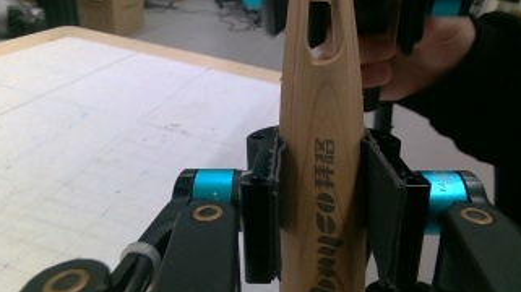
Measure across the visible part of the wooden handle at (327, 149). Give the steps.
True span ≈ 1.7 cm
Opposite edges: (286, 149), (359, 149)
Span in the image = 359 − 286 = 73 px
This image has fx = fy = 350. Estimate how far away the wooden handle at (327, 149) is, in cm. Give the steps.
Depth = focal length × true span / span in the image = 350 × 1.7 / 73 = 8.2 cm
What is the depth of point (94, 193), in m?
0.29
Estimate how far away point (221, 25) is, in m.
3.12
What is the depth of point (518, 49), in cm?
26.2
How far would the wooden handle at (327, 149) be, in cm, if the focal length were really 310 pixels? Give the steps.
Depth = focal length × true span / span in the image = 310 × 1.7 / 73 = 7.2 cm
